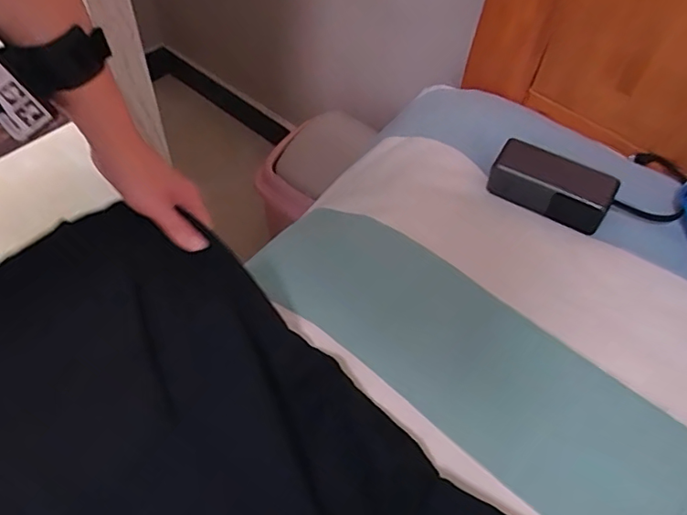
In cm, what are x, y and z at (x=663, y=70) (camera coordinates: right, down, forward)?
(38.1, -22.2, 63.1)

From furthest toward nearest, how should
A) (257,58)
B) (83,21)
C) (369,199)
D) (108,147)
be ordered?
(257,58), (369,199), (108,147), (83,21)

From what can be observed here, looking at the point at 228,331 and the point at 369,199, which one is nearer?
the point at 228,331

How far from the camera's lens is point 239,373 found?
1.462ft

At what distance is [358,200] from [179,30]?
1076 millimetres

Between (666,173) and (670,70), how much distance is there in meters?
0.12

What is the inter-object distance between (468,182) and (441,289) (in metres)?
0.15

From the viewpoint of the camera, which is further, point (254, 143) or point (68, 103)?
point (254, 143)

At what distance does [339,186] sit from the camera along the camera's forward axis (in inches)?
25.90

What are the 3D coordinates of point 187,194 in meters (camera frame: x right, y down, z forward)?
(-0.142, -0.058, 0.483)

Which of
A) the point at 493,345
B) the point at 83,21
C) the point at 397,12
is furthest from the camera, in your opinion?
the point at 397,12

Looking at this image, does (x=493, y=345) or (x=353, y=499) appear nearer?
(x=353, y=499)

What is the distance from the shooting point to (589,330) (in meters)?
0.54

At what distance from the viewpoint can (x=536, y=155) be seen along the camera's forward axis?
2.012 feet

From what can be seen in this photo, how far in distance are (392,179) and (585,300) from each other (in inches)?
10.04

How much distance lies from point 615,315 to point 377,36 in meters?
0.81

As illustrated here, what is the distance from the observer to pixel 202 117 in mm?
1574

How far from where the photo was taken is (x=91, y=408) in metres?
0.42

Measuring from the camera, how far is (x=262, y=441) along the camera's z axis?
0.43 meters

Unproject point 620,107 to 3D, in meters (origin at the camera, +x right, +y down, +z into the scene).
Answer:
(0.338, -0.183, 0.648)

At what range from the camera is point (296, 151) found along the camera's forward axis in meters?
1.01

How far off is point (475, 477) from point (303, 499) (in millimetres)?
151

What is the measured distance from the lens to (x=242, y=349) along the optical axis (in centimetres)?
45.3
